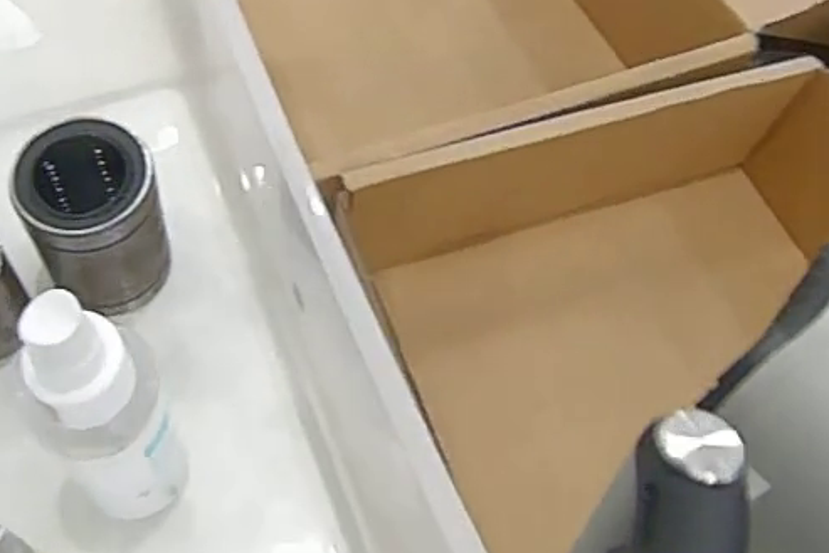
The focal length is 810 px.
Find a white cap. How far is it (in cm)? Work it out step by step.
Position in the image: (76, 362)
Opposite edges: (22, 312), (124, 408)
Span in the image = √((124 - 22)² + (408 - 312)²) = 140 px
Actual span ≈ 4.0 cm
Distance = focal length × actual span / span in the image = 810 × 4.0 / 140 = 23.1 cm
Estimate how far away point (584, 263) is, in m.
0.349
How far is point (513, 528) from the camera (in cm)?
29.1
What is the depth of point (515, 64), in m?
0.406
